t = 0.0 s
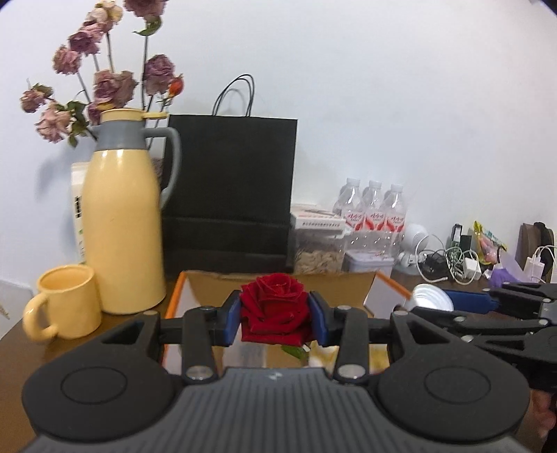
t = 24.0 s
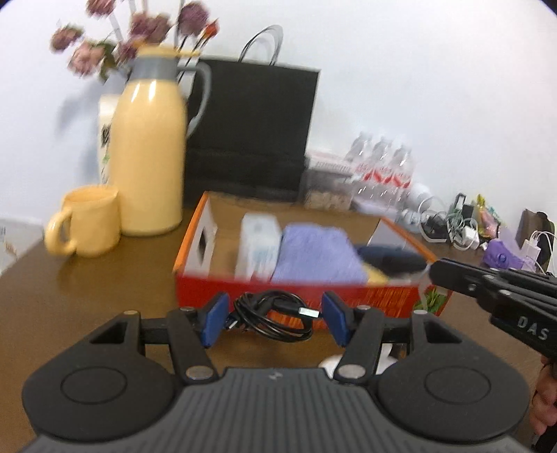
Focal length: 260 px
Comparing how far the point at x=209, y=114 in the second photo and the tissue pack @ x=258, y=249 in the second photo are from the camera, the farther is the point at x=209, y=114 in the second photo.
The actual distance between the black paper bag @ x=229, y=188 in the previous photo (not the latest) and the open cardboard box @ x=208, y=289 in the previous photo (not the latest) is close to 19.8 centimetres.
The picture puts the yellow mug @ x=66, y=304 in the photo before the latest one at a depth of 24.9 centimetres.
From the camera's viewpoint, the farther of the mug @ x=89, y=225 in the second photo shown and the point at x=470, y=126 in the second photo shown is the point at x=470, y=126 in the second photo shown.
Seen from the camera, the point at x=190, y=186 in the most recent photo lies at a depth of 52.7 centimetres.
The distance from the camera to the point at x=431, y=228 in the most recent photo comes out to 68.0 centimetres.
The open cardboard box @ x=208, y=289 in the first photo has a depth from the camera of 38.4 centimetres.
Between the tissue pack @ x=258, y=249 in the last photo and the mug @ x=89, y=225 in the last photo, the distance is 24.7 centimetres.
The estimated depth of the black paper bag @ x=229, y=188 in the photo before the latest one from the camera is 48.2 centimetres.
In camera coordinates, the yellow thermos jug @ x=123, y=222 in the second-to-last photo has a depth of 32.5 centimetres.
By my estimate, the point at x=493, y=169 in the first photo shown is 68.0 centimetres from the camera.
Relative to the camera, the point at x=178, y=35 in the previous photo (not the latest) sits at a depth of 47.0 centimetres.
